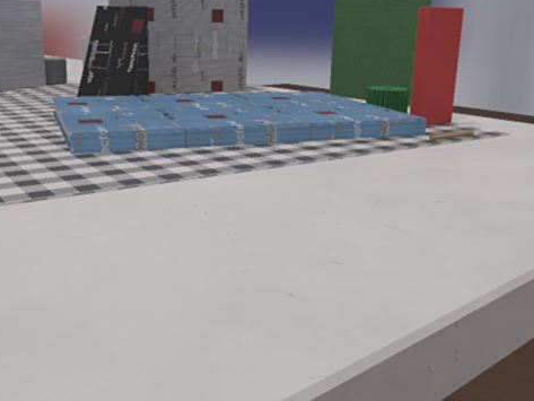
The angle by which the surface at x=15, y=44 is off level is 90°.
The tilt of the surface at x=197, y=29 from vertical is 0°.
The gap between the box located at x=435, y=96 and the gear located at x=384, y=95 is 3.3 centimeters.
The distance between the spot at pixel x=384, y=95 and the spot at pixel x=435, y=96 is 5.4 centimeters.
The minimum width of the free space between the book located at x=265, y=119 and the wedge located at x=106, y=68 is 2.2 centimeters.
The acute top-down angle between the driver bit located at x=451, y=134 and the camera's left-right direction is 36°.
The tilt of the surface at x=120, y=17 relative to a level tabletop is 70°.
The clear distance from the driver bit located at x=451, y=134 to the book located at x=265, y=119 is 1.3 centimeters.
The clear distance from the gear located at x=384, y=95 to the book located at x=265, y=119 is 1.3 centimeters.
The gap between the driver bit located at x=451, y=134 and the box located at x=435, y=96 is 4.0 centimeters.
